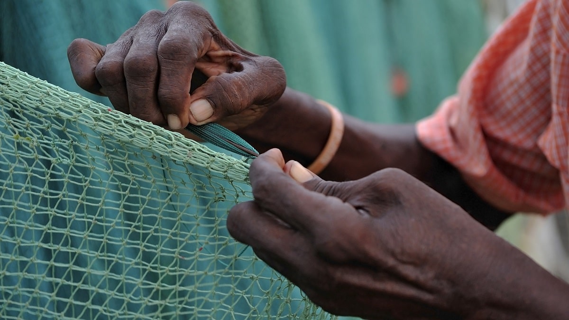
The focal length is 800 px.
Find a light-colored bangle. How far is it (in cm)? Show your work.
Position in the image: (330, 141)
Endpoints: (318, 173), (337, 109)
Size in the image = √((337 − 318)² + (173 − 109)²) = 67 px
True size ≈ 5.2 cm
Depth = focal length × true size ÷ size in the image = 800 × 5.2 ÷ 67 = 62.1 cm
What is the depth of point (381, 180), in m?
0.415
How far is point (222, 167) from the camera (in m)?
0.444
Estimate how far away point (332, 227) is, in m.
0.388
